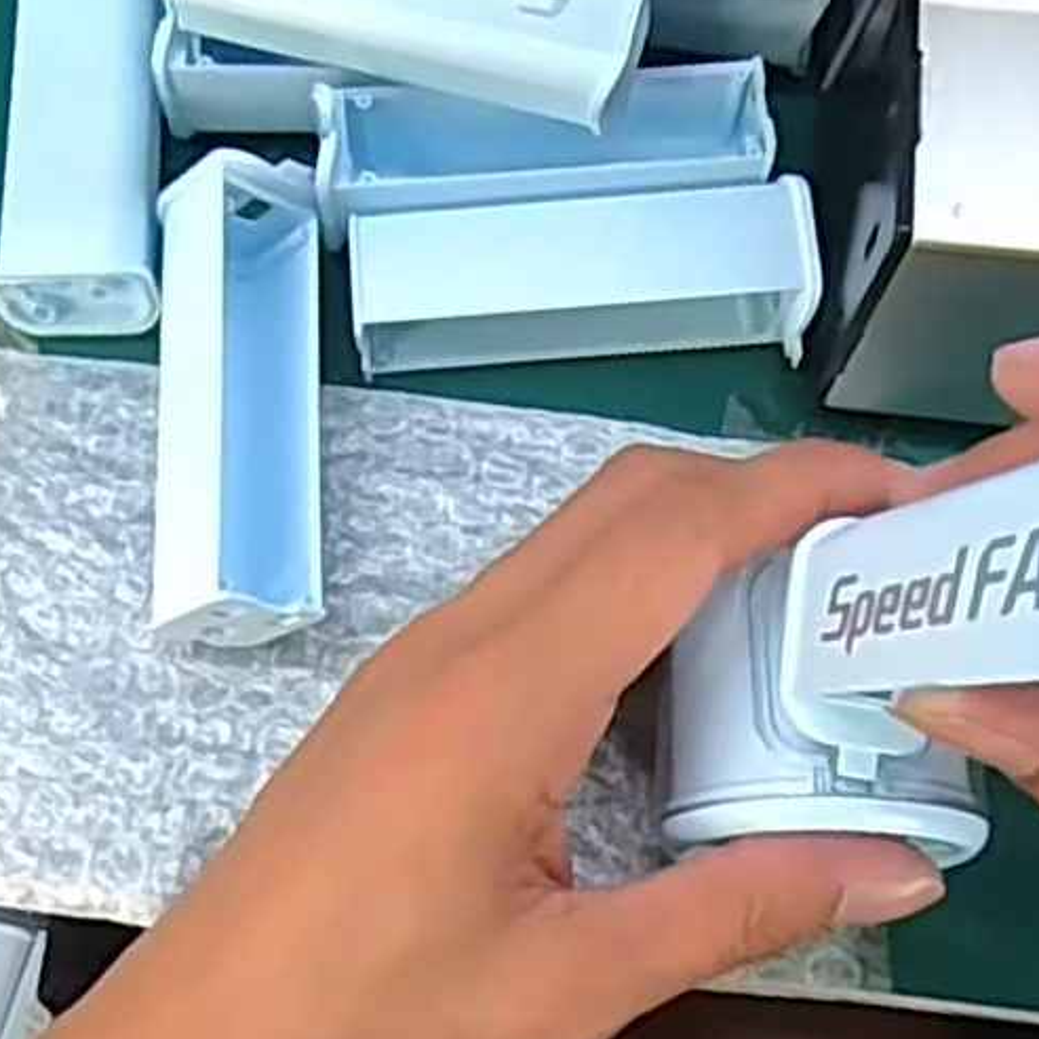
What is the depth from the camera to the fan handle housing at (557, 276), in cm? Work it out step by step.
Opposite edges: (350, 291), (820, 267)
Physical size across the line of sight ≈ 10.7 cm
Size in pixels = √((820 - 350)² + (291 - 267)²) = 471 px
Focal length ≈ 1400 px
Distance = focal length × physical size / size in pixels = 1400 × 10.7 / 471 = 31.8 cm
